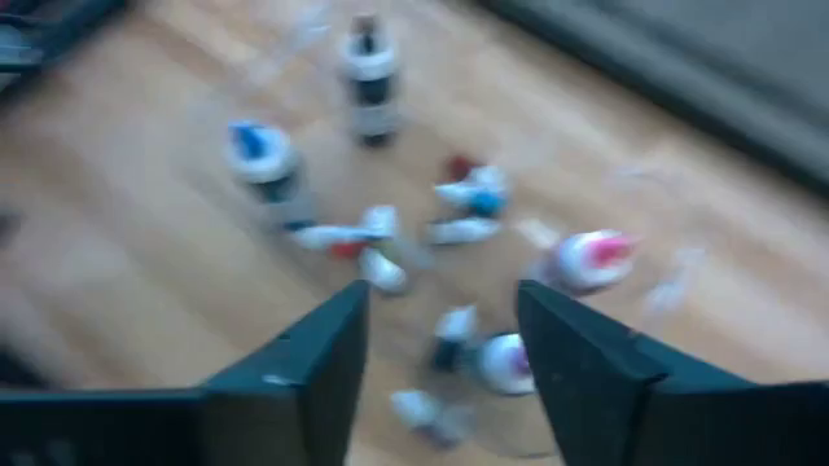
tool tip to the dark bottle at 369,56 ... 203 millimeters
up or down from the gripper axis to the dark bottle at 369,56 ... up
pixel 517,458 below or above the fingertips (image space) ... below
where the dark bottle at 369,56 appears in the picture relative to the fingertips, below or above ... above
